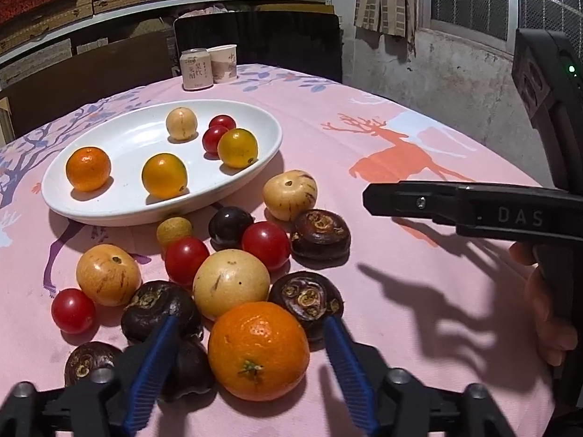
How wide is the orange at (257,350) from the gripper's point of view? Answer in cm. Roughly 4.3 cm.
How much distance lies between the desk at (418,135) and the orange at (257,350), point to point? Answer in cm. Around 37.3 cm.
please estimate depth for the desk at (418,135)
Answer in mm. It's about 328 mm away.
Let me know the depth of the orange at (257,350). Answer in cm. 10.9 cm or so.
